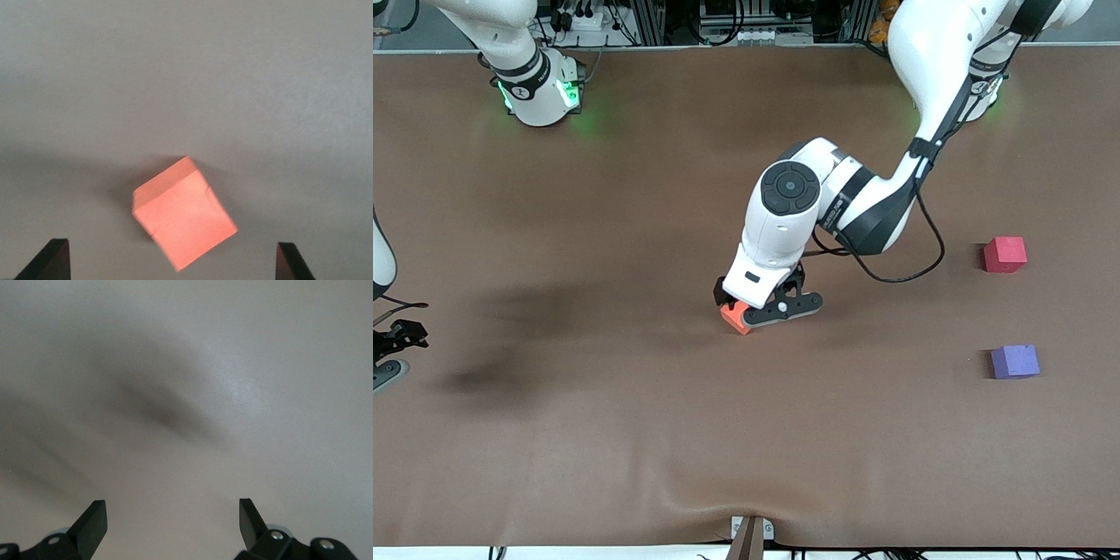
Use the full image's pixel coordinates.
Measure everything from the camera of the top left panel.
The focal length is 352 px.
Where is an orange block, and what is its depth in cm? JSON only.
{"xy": [184, 212], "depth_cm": 27.1}
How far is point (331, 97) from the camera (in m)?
0.339
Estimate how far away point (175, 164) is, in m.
0.320
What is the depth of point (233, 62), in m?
0.322
